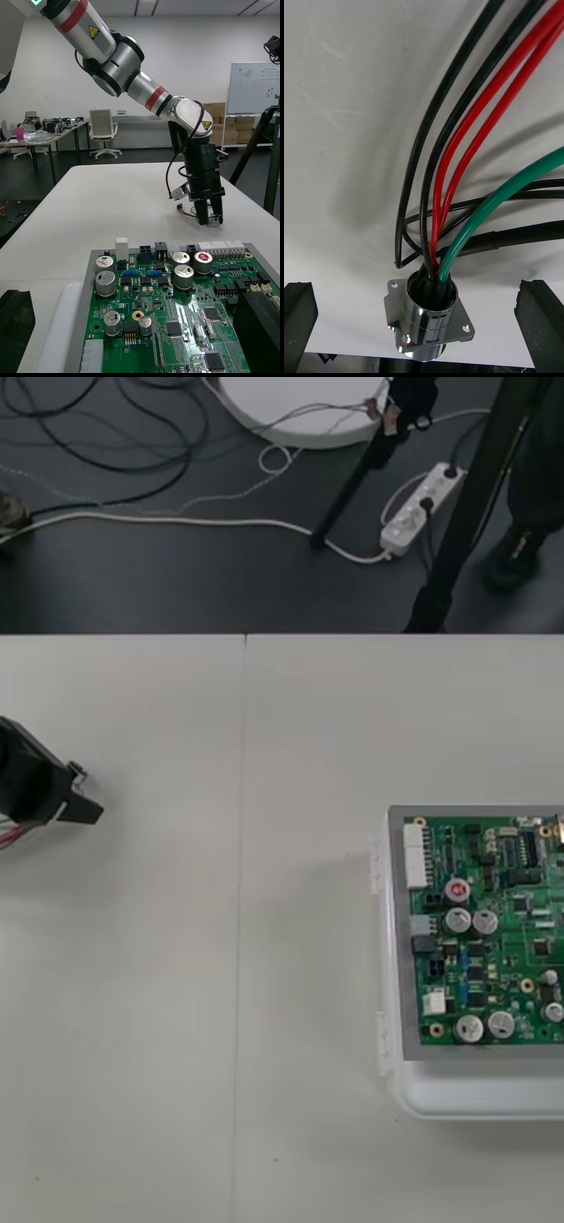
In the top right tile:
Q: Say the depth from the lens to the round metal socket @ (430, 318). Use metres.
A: 0.085 metres
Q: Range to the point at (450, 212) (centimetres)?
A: 8.2 centimetres
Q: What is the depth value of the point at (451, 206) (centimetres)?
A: 7.8 centimetres
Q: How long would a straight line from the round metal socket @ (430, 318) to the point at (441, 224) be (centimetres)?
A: 3.8 centimetres
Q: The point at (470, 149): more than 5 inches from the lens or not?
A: nope
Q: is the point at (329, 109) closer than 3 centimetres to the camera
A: nope
